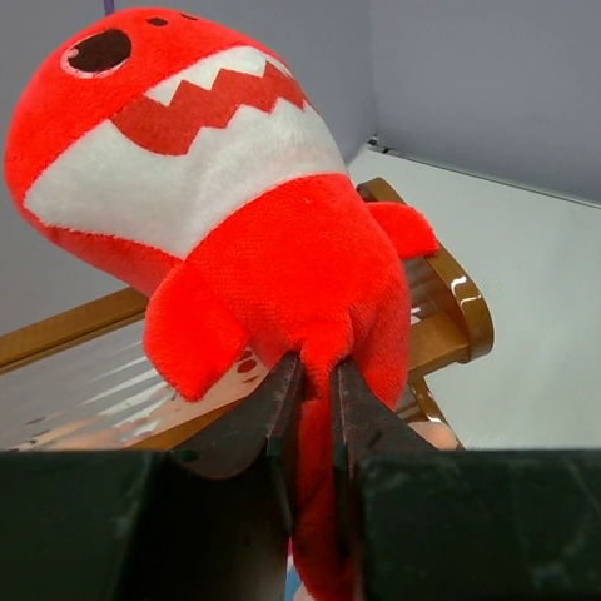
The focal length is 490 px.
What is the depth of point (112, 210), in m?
0.158
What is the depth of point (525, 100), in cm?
64.8
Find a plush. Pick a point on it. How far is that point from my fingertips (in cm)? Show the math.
Where the fingertips would meet: at (319, 361), depth ≈ 14.9 cm
Plush: at (173, 157), depth ≈ 15.3 cm
Forward = object depth - fingertip depth = 15.3 - 14.9 = 0.4 cm
Right of the fingertips ≈ -4.6 cm
Down from the fingertips ≈ -6.3 cm
Straight-line distance = √(forward² + right² + down²) = √(0.4² + (-4.6)² + (-6.3)²) = 7.8 cm
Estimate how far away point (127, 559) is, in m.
0.032
